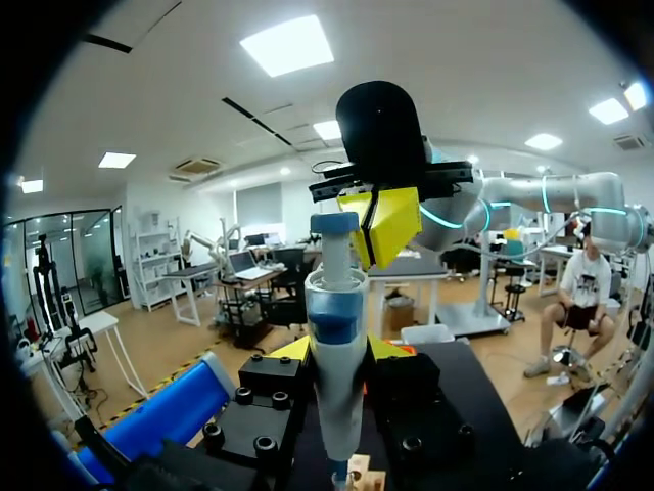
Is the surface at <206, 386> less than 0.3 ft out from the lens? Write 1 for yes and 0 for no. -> 0
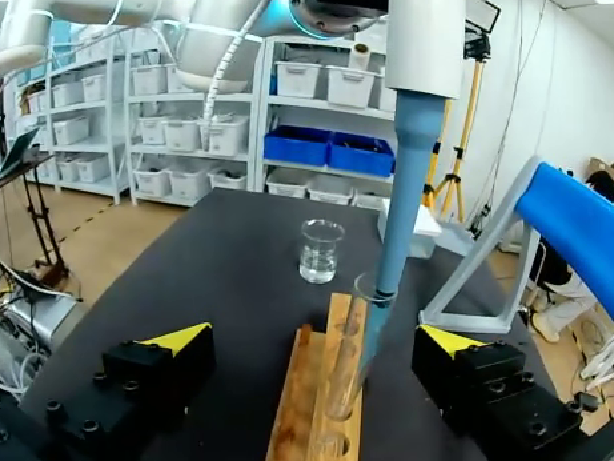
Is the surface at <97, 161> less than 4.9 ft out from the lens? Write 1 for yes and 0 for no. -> 0
